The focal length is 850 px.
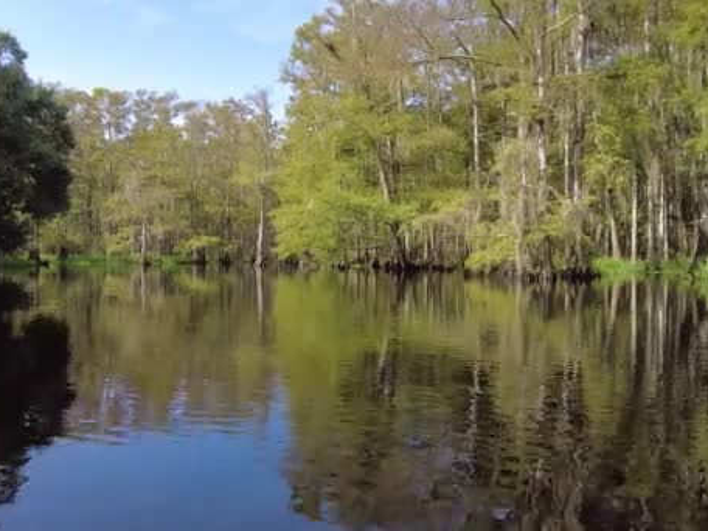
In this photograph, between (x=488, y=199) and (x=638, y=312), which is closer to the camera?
(x=638, y=312)

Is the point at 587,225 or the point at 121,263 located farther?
the point at 121,263

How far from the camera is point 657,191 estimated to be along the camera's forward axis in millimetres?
34234

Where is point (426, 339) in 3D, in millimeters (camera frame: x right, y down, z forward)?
(1146, 1170, 13419)

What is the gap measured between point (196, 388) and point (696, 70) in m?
26.3

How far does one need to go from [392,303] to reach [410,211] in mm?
20118

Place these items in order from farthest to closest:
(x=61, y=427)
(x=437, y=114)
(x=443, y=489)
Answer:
(x=437, y=114) → (x=61, y=427) → (x=443, y=489)

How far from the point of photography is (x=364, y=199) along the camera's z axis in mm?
42283

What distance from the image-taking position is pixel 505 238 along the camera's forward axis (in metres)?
30.7

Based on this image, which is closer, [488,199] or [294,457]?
[294,457]

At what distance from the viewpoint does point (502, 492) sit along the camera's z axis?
5476mm

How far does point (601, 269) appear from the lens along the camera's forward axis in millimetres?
33863

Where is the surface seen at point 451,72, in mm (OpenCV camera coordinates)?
(4837, -9630, 42101)

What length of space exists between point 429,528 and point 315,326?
1053cm

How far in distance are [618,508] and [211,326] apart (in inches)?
429

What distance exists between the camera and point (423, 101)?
45.1 meters

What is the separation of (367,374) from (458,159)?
35.4 meters

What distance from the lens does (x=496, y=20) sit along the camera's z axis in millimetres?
35194

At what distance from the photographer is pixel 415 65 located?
3454cm

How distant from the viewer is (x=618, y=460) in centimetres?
619

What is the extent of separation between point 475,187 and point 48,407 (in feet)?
101

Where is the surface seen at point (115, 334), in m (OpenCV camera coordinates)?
(-3.93, 1.14, 14.10)

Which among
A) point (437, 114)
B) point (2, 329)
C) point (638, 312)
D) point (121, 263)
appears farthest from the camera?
point (121, 263)
